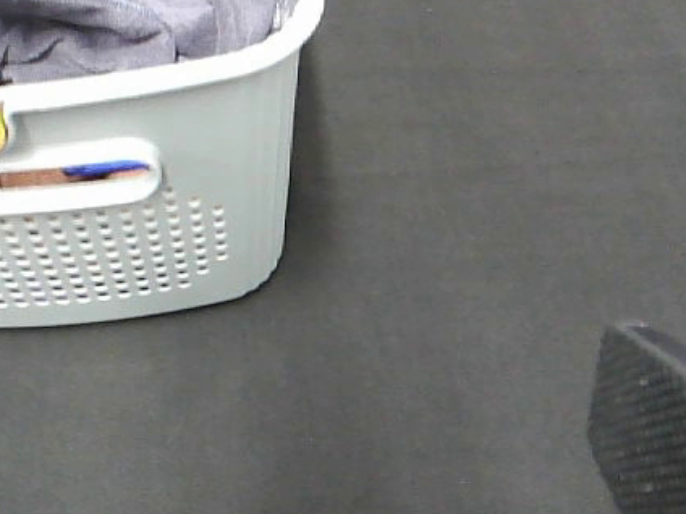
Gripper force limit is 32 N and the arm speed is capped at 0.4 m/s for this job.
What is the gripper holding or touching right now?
Nothing
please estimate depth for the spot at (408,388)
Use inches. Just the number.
16.9
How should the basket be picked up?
Grip it firmly by the handle opening or rim and keep it level so the contents don't spill.
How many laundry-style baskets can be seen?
One
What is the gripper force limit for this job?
32 N
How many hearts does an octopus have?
An octopus has three hearts.
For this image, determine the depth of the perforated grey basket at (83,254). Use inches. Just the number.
14.3
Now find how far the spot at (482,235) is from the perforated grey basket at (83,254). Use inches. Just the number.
9.3
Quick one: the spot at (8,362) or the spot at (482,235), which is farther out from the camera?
spot at (482,235)
